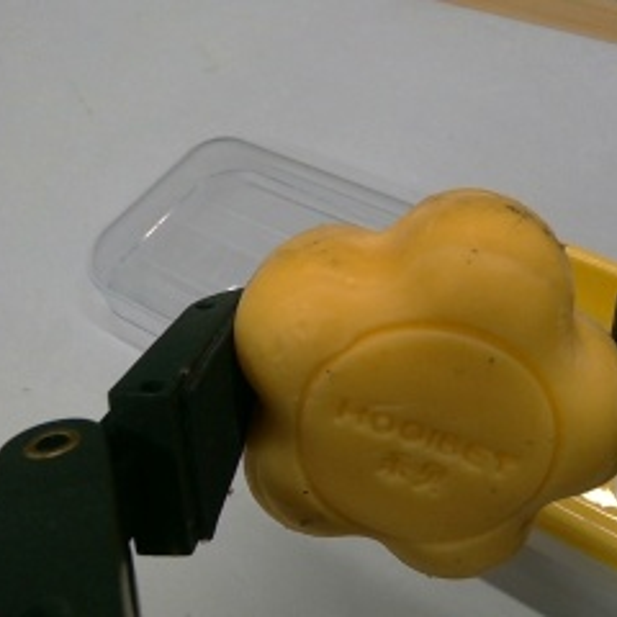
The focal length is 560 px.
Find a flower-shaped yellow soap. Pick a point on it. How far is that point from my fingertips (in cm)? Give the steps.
Where the fingertips would meet: at (428, 340), depth ≈ 11.2 cm
Flower-shaped yellow soap: at (448, 415), depth ≈ 7.3 cm
Forward = object depth − fingertip depth = 7.3 − 11.2 = -3.9 cm
Right of the fingertips ≈ 0.0 cm
Down from the fingertips ≈ 0.7 cm
Distance = √(forward² + right² + down²) = √((-3.9)² + 0.0² + 0.7²) = 4.0 cm
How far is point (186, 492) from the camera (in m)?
0.07
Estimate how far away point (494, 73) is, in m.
0.31
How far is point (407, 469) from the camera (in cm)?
7.6
